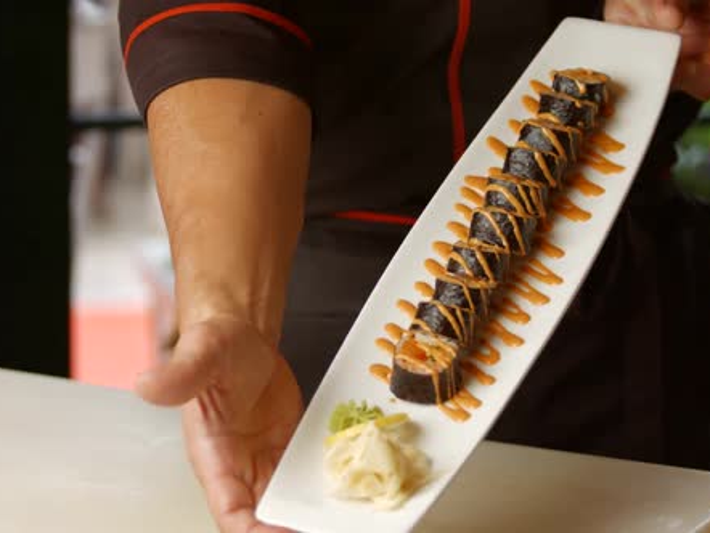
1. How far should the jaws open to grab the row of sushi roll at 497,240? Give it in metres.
0.037 m
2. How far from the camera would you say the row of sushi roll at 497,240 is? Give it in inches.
46.4 in
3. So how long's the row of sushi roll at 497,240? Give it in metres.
0.215 m
